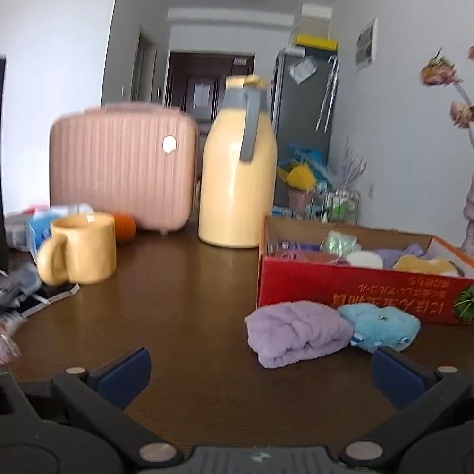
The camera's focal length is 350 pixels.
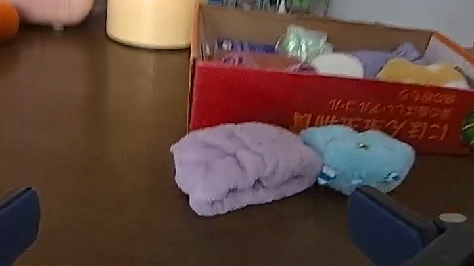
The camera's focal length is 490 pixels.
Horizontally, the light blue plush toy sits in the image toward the right.
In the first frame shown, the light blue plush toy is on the right.
